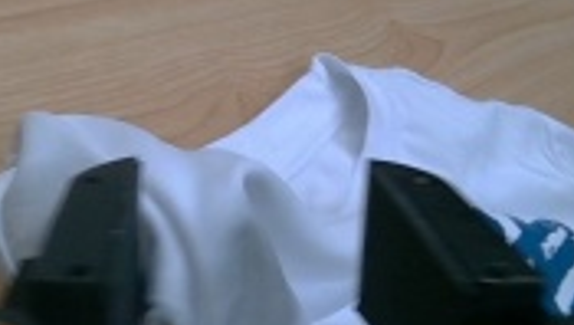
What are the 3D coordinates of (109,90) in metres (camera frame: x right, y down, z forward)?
(-0.052, -0.021, 0.206)

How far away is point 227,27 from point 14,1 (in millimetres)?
76

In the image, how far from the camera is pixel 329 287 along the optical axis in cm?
18.8

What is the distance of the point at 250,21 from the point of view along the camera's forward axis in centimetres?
26.1

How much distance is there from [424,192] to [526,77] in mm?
270

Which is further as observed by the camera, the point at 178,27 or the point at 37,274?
the point at 178,27

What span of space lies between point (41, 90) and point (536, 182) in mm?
183

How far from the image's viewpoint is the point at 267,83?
24.5 centimetres

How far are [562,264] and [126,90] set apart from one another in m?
0.16

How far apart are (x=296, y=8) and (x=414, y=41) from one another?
0.199ft

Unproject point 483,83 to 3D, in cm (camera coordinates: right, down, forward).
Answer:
(8.4, -3.4, 32.3)

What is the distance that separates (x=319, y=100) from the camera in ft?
0.82

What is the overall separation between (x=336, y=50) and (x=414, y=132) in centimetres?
4.6

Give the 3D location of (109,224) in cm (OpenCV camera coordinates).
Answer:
(-2.1, 0.7, 8.4)

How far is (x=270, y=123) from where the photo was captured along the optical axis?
0.23 m

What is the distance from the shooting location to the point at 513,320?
77 mm

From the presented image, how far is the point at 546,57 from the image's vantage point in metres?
0.37

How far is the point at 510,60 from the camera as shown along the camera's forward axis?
0.35 metres

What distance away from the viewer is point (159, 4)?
239 millimetres
